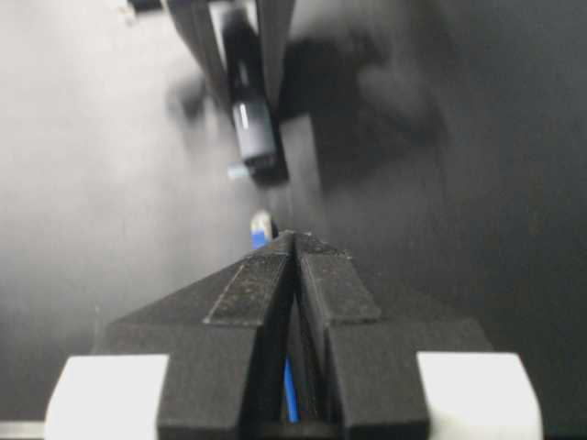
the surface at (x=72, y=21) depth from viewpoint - 45 centimeters
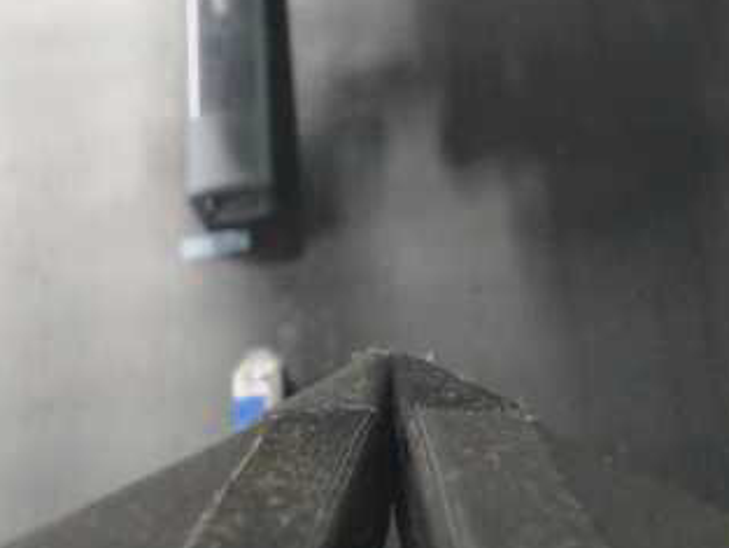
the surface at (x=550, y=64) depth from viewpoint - 41 centimeters
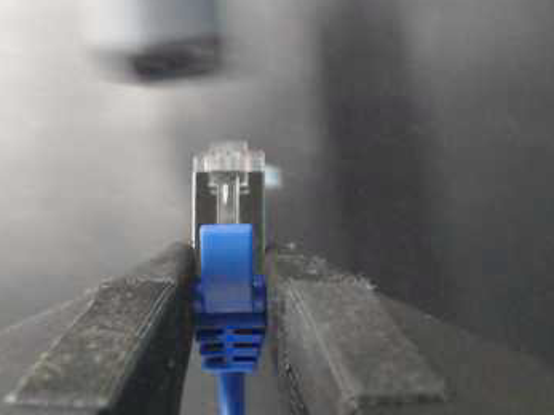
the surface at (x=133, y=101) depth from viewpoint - 27 centimeters
